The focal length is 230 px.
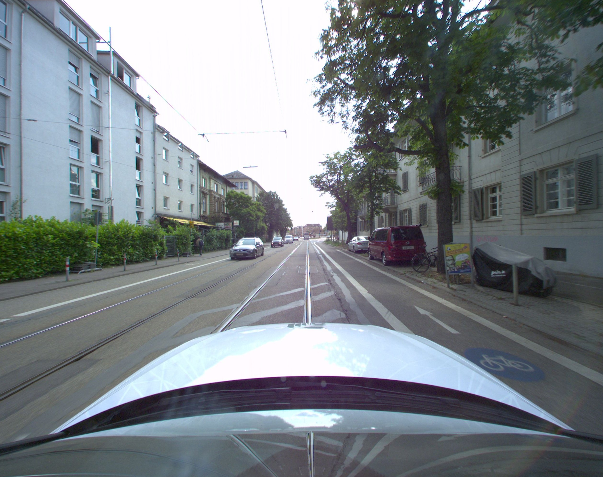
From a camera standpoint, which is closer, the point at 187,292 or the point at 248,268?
the point at 187,292

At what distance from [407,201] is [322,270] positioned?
48.6 feet

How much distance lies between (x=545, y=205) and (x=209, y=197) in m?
40.9

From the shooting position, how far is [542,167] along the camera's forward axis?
28.7 feet

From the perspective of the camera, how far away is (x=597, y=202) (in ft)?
23.2

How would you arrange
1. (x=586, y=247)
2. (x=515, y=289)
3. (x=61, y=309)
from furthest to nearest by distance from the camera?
(x=586, y=247), (x=515, y=289), (x=61, y=309)

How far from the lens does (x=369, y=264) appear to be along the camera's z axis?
1270 cm

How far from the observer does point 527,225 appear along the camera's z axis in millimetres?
9418

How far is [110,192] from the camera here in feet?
65.6

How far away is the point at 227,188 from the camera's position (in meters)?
49.5

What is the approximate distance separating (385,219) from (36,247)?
27149 millimetres

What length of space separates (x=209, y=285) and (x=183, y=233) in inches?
610

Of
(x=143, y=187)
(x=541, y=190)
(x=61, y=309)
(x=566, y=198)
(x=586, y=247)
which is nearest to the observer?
(x=61, y=309)

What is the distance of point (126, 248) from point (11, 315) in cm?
1042

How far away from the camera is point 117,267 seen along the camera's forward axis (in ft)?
42.9

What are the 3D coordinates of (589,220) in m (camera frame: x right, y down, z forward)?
(9.18, -0.58, 7.33)

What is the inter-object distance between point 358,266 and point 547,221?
288 inches

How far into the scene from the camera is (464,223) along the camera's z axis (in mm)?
13574

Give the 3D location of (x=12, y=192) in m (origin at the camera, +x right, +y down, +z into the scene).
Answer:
(-16.51, -2.58, 13.39)

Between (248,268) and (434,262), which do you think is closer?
(434,262)

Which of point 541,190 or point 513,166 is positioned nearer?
point 541,190

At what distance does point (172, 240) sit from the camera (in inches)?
773

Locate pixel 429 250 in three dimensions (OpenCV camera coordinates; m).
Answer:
(5.10, 0.49, 9.25)
